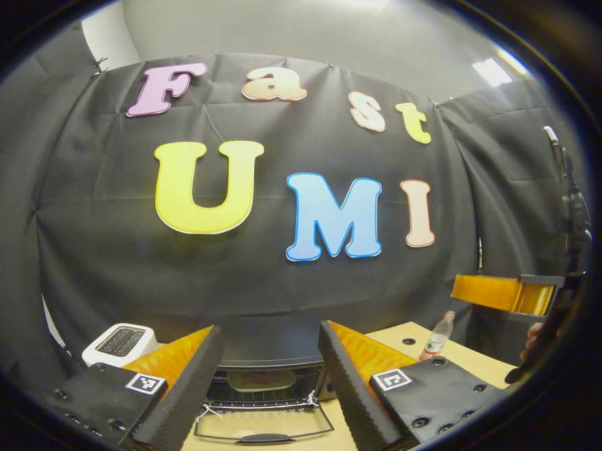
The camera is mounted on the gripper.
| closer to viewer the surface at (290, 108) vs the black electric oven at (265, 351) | the black electric oven at (265, 351) |
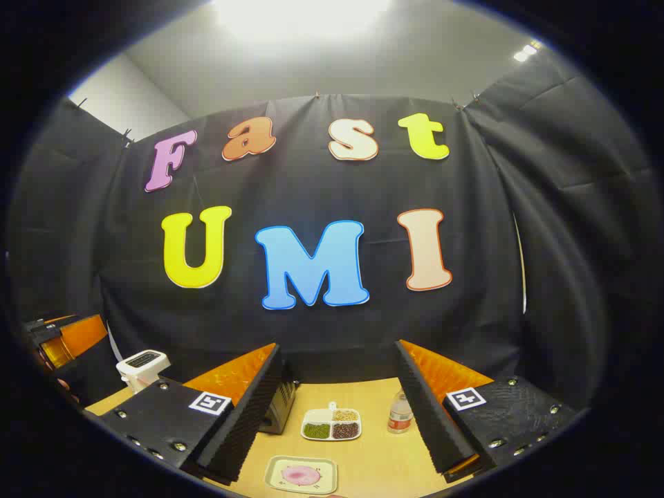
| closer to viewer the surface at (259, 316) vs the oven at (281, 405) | the oven at (281, 405) |
